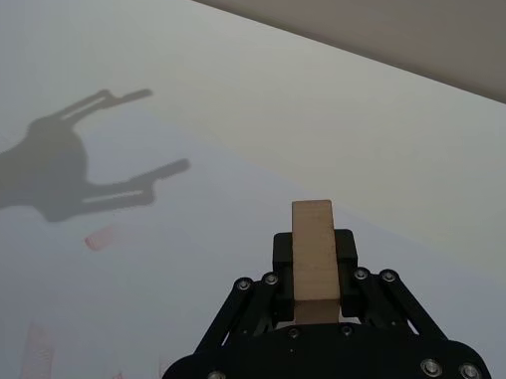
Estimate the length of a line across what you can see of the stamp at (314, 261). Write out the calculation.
Physical size: about 1.7 cm
Endpoints: (292, 262), (337, 261)
Apparent size = sqrt((337 - 292)^2 + (262 - 261)^2) = 45 px
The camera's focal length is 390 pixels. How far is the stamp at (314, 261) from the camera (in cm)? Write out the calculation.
Distance = focal length * physical size / apparent size = 390 * 1.7 / 45 = 14.7 cm
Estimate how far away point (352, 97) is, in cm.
32.7
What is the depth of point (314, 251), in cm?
15.2
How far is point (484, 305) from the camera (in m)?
0.212
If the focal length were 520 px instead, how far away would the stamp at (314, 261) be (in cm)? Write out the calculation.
Distance = focal length * physical size / apparent size = 520 * 1.7 / 45 = 19.6 cm
